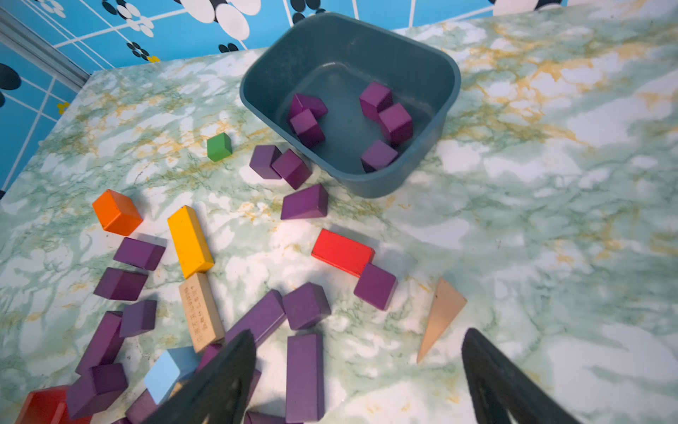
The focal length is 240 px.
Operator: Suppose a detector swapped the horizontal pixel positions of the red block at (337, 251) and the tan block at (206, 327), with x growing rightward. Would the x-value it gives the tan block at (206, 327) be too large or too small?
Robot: Too large
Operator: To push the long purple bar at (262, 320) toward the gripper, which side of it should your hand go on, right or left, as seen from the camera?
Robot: Left
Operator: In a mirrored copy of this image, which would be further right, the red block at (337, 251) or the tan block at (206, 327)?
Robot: The tan block
